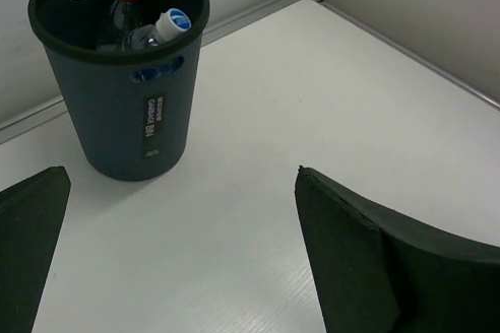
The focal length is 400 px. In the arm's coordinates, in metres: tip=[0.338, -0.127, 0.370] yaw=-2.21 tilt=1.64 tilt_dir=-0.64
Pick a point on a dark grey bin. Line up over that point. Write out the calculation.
Dark grey bin: pixel (129, 122)
Going straight down, the gripper lands: below the image
Gap right in the image: about -0.065 m
Gap up in the image: about 0.231 m
Image right, in the arm's axes = (cos(yaw), sin(yaw)) = (cos(-2.21), sin(-2.21)) = (-0.597, -0.803)
Image up, in the arm's axes = (-sin(yaw), cos(yaw)) = (0.803, -0.597)
Move = gap right * image right + gap up * image up = -0.065 * (-0.597, -0.803) + 0.231 * (0.803, -0.597) = (0.224, -0.086) m
Goal = tip + move = (0.338, -0.127) + (0.224, -0.086) = (0.562, -0.213) m
Length of the move = sqrt(0.224^2 + (-0.086)^2) = 0.240 m
Lined up already (within 0.02 m)? 0.240 >= 0.02, so no
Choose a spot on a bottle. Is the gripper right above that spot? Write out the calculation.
Bottle: pixel (123, 17)
Going straight down, the gripper lands: below the image
Gap right in the image: about -0.081 m
Gap up in the image: about 0.367 m
Image right, in the arm's axes = (cos(yaw), sin(yaw)) = (cos(-2.21), sin(-2.21)) = (-0.597, -0.803)
Image up, in the arm's axes = (-sin(yaw), cos(yaw)) = (0.803, -0.597)
Move = gap right * image right + gap up * image up = -0.081 * (-0.597, -0.803) + 0.367 * (0.803, -0.597) = (0.343, -0.154) m
Goal = tip + move = (0.338, -0.127) + (0.343, -0.154) = (0.681, -0.281) m
Length of the move = sqrt(0.343^2 + (-0.154)^2) = 0.376 m
Lined up (within 0.02 m)? 0.376 >= 0.02, so no
